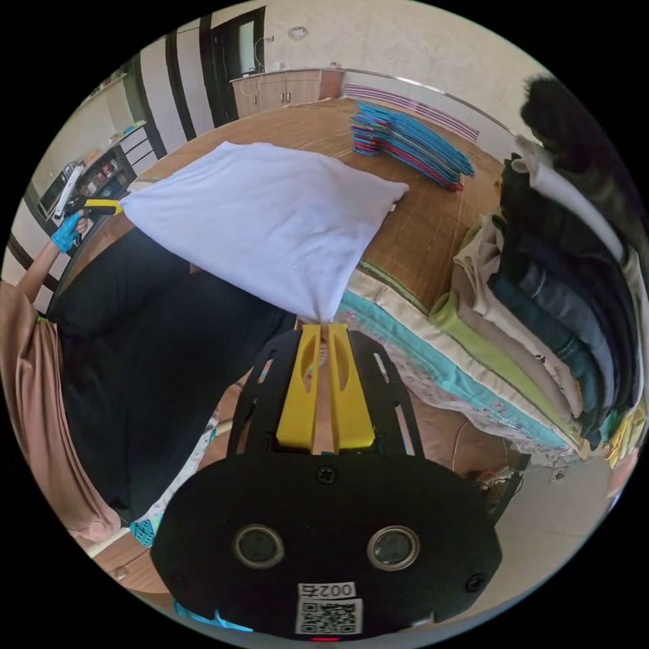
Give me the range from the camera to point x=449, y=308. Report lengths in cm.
24 cm.
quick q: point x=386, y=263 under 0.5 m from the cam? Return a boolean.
True
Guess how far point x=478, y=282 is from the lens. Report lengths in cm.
22 cm.
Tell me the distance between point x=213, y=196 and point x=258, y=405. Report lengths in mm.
403 mm.
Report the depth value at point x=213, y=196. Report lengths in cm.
28 cm.
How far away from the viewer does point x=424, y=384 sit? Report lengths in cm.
42 cm.
